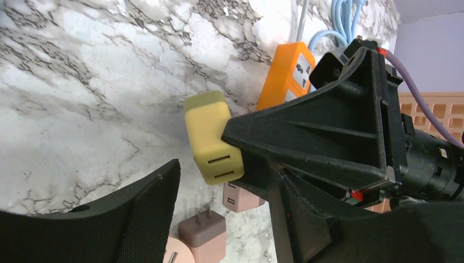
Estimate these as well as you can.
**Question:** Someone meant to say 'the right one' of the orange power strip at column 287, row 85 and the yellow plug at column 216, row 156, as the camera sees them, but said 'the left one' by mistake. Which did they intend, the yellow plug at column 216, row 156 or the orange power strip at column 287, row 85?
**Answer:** the orange power strip

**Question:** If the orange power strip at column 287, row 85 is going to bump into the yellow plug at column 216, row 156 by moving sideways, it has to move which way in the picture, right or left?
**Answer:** left

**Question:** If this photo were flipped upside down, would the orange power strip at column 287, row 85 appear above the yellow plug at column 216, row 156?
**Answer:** no

